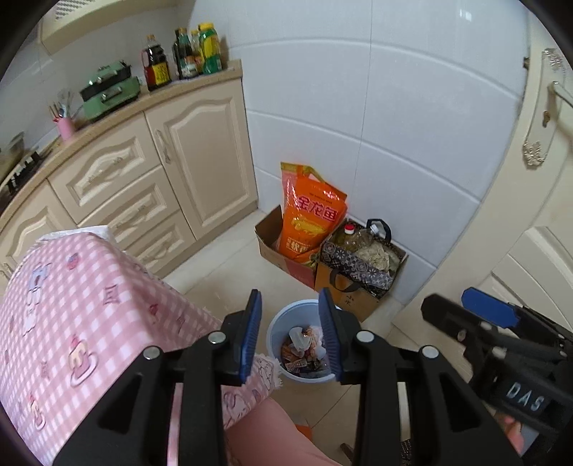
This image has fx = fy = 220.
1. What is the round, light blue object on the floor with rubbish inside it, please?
A trash bin
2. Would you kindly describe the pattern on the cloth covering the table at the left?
It has a pink checked pattern with rows of round, flower-like motifs.
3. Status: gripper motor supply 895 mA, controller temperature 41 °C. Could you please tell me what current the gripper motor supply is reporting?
The gripper motor supply is reporting 895 mA.
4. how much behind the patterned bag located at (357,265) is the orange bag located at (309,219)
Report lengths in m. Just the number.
0.166
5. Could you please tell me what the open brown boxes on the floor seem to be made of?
Cardboard
